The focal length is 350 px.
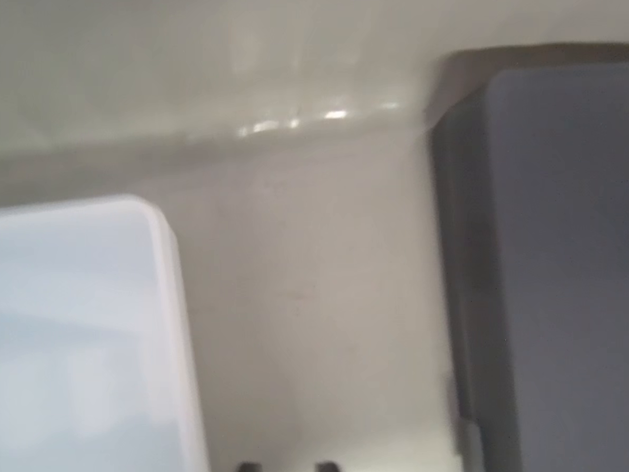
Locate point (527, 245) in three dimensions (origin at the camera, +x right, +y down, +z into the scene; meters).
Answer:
(0.060, 0.003, 0.106)

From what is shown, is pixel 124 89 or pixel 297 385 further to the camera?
pixel 297 385

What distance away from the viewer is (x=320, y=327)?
10.3 centimetres

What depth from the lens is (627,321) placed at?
111 millimetres

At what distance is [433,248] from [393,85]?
4.7cm

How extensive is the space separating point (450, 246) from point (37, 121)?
114mm

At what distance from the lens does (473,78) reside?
0.341ft

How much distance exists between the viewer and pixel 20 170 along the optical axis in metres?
0.09

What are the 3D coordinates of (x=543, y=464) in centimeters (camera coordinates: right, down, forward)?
(6.7, 6.3, 10.5)

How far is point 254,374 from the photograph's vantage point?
9.8 cm

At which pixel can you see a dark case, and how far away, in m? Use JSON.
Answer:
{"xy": [601, 282], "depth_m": 0.110}

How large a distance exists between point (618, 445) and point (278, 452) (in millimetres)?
102

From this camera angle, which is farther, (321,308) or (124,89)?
(321,308)

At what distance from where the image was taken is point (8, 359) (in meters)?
0.08

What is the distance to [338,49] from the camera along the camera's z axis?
80mm

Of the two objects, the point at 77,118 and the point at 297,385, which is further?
the point at 297,385

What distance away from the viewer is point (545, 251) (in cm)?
10.7

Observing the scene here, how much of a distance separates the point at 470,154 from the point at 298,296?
0.204 feet
